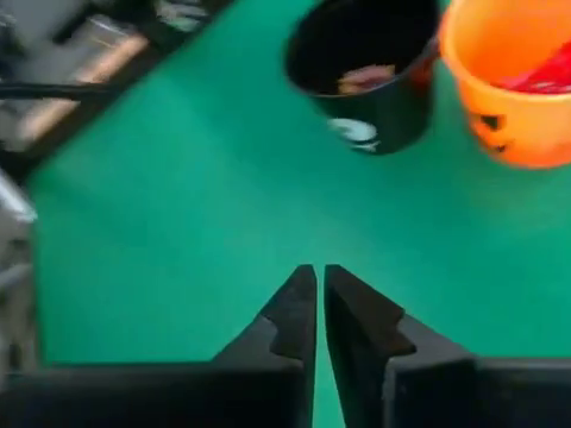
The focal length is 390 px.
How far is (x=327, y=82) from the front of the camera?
0.43 m

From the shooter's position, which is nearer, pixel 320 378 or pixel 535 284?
pixel 535 284

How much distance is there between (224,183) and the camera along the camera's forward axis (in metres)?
0.49

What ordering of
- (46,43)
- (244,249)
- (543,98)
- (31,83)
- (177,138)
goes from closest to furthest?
(543,98), (244,249), (177,138), (31,83), (46,43)

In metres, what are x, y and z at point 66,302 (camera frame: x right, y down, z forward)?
(-0.301, 0.122, 0.526)

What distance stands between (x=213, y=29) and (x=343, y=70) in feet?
1.09

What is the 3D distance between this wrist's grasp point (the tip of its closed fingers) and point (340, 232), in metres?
0.29

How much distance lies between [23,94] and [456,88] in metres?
0.66

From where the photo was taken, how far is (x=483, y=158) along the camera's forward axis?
0.36 meters

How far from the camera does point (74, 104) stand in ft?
2.39

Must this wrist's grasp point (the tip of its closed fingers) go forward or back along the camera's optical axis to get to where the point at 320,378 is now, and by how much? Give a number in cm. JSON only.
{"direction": "forward", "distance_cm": 23.0}

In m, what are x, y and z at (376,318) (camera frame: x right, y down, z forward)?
(0.017, 0.020, 0.073)

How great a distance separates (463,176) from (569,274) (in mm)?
119

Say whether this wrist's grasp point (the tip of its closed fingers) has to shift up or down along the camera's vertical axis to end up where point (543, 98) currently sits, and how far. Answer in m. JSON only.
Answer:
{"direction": "up", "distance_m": 0.092}

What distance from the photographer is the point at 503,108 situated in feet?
0.88

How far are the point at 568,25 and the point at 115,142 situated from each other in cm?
61.5

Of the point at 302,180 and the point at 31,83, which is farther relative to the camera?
the point at 31,83

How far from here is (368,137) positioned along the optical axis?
375 mm

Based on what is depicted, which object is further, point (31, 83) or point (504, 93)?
point (31, 83)

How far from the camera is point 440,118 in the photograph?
0.40m

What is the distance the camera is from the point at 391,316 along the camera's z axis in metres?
0.07

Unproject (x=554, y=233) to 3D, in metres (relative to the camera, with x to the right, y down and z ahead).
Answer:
(0.220, 0.016, 0.311)

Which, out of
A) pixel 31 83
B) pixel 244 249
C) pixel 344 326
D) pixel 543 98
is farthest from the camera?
pixel 31 83

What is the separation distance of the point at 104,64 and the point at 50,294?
1.526 ft

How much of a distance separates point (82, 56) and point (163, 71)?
0.29 meters

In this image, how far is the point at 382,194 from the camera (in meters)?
0.39

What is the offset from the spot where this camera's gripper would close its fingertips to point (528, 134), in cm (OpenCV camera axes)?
(17.0, -7.8, 17.5)
